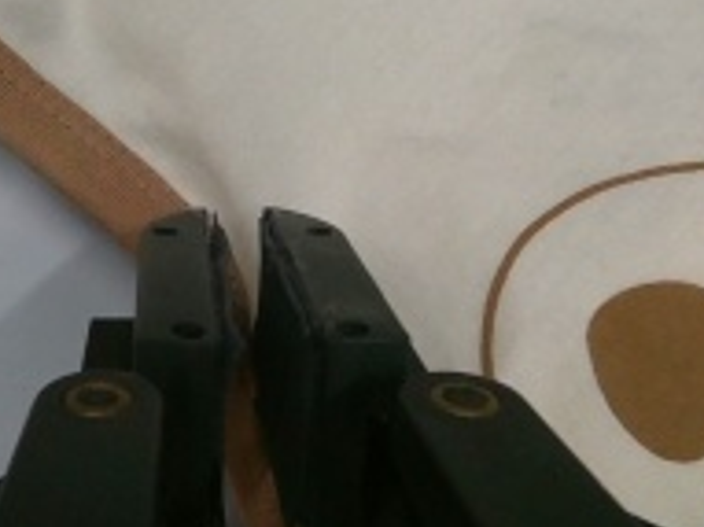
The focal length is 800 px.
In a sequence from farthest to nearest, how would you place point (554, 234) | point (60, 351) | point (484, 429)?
point (554, 234), point (60, 351), point (484, 429)

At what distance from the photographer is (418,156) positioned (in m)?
0.13

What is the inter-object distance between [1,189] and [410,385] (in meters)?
0.06

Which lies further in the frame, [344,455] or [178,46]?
[178,46]

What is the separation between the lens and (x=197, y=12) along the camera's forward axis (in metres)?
0.12

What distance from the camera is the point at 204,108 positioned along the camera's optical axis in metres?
0.11

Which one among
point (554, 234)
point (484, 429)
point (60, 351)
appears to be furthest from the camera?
point (554, 234)

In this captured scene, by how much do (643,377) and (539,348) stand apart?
1.6 cm

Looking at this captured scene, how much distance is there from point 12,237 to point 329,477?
0.188 feet

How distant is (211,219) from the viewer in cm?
10.4

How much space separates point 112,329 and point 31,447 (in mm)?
26

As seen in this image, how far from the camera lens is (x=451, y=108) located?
0.429 feet

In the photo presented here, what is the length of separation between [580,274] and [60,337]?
0.256 feet

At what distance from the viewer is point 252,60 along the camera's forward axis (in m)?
0.12

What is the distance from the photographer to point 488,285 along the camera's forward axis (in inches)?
4.92

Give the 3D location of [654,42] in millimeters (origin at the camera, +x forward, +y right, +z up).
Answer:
(147, 49, 37)

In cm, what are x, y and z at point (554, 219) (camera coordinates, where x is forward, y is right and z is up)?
(13.2, 3.0, 0.7)

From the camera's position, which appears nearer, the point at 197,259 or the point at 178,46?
the point at 197,259

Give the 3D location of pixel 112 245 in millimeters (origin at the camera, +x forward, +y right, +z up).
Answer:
(96, -30, 2)

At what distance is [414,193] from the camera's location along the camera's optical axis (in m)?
0.12

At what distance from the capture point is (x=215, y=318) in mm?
83

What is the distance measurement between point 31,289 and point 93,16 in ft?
0.13
